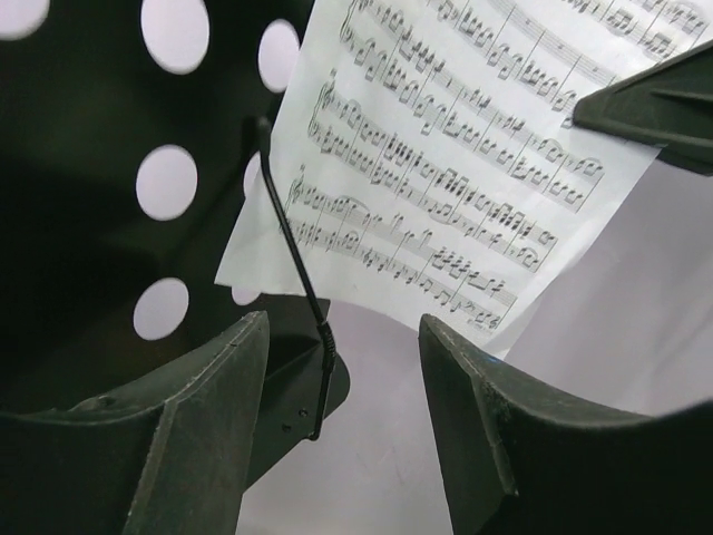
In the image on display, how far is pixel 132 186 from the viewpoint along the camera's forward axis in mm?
120

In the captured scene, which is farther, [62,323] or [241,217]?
[241,217]

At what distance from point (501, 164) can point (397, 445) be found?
0.385 m

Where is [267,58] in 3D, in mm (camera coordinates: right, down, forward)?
(-27, -71, 145)

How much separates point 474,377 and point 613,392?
17.73 inches

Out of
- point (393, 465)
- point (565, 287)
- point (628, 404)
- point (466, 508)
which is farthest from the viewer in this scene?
point (393, 465)

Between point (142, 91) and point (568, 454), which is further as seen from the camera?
point (142, 91)

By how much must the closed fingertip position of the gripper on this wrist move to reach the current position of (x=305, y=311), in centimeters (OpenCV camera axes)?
(-2.1, 0.3, 8.2)

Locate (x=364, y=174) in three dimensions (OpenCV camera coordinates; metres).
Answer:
(0.008, -0.048, 0.217)

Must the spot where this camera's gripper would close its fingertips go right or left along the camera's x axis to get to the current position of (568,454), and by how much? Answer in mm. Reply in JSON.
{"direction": "right", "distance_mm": 28}

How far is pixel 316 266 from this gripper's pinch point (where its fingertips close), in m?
0.078

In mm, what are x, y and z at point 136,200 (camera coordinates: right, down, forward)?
(-60, -20, 123)

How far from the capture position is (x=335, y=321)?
0.472m

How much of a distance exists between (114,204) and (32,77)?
3.5 cm

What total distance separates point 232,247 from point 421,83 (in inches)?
4.83

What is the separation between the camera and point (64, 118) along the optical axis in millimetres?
98

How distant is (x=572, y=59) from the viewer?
219 mm

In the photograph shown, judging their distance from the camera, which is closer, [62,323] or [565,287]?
[62,323]

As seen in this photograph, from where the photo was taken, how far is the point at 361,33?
0.180 m

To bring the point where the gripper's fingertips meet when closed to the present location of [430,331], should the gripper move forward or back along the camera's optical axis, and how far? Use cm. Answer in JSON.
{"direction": "back", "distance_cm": 2.0}

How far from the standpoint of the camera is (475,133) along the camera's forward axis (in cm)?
22.7

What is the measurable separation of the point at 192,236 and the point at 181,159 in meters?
0.027

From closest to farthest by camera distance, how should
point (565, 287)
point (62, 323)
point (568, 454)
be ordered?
point (568, 454) < point (62, 323) < point (565, 287)

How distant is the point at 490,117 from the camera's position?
0.738 ft

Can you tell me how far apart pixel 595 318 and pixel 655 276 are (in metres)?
0.064

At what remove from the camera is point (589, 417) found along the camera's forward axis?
0.203 feet

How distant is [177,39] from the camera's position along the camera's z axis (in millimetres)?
116
